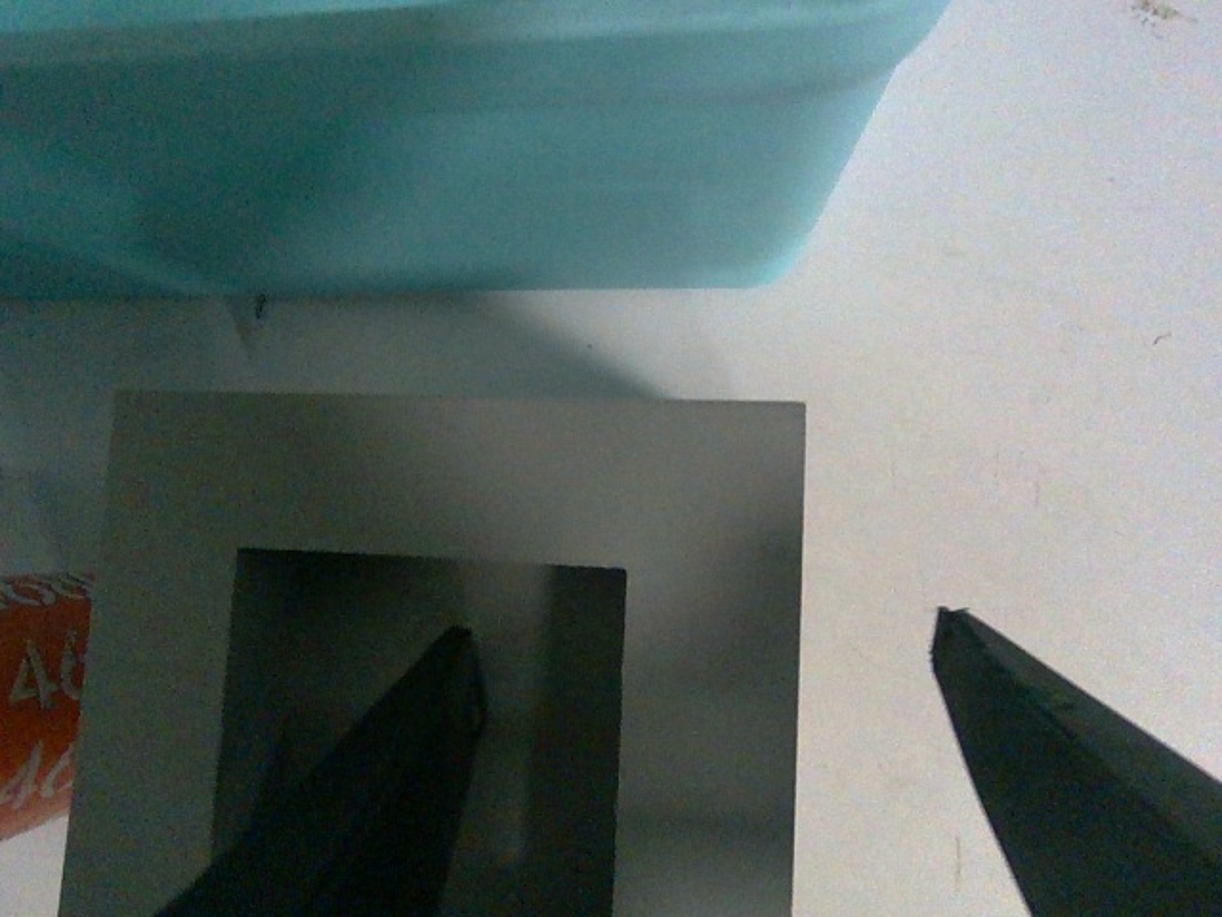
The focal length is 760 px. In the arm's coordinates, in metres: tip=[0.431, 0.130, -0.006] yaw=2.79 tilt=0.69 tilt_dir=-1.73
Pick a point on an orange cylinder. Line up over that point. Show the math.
Orange cylinder: pixel (44, 610)
Spot straight below the gripper: (671, 638)
Offset right in the picture ≈ -0.115 m
Offset up in the picture ≈ 0.000 m
Picture right, in the arm's axes = (cos(yaw), sin(yaw)) = (cos(2.79), sin(2.79)) = (-0.939, 0.344)
Picture up, in the arm's axes = (-sin(yaw), cos(yaw)) = (-0.344, -0.939)
Move = offset right × picture right + offset up × picture up = -0.115 × (-0.939, 0.344) + 0.000 × (-0.344, -0.939) = (0.108, -0.040) m
Target = tip + move = (0.431, 0.130) + (0.108, -0.040) = (0.539, 0.090) m
Distance to move = √(0.108² + (-0.040)²) = 0.115 m
Lined up before moving (within 0.02 m)? 0.115 ≥ 0.02, so no
